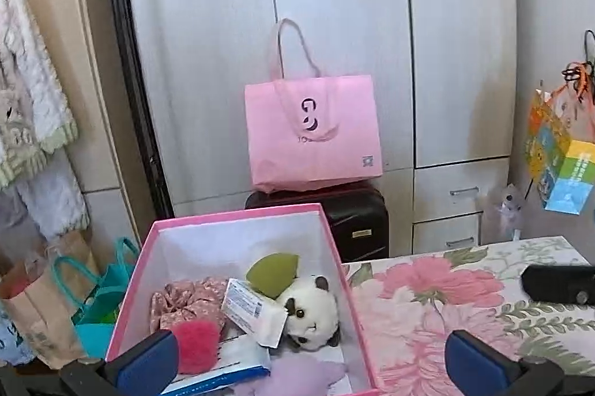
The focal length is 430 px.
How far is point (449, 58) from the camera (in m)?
1.071
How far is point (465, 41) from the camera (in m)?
1.051
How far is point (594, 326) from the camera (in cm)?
42.5
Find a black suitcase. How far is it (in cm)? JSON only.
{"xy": [361, 218], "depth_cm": 101.2}
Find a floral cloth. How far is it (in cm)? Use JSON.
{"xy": [182, 300], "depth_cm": 44.9}
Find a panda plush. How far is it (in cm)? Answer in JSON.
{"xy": [315, 314], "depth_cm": 41.6}
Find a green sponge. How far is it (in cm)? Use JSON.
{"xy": [271, 273], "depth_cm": 42.8}
